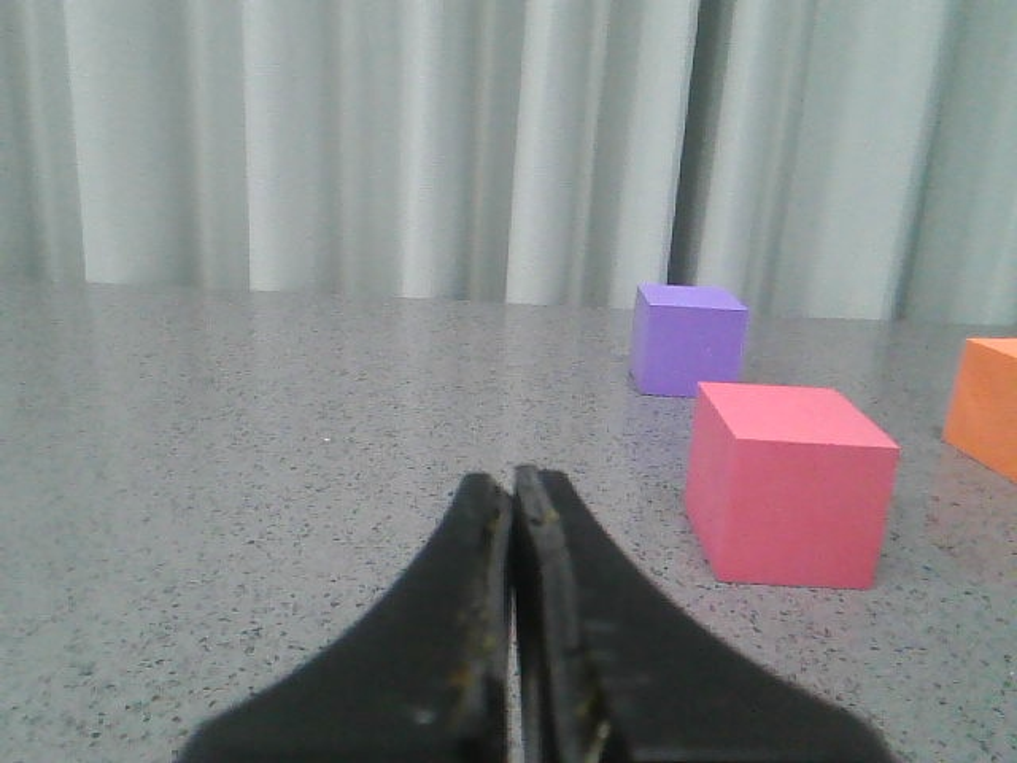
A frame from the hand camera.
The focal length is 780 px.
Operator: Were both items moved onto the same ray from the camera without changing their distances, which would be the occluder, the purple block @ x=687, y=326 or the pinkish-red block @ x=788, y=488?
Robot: the pinkish-red block
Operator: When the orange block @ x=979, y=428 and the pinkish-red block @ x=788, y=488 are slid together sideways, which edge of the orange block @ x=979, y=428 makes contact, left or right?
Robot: left
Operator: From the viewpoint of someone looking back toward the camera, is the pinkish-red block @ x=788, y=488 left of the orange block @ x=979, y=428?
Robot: no
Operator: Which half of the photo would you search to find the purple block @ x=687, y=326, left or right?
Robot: right
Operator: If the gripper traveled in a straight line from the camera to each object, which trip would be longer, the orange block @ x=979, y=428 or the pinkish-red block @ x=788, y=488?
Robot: the orange block
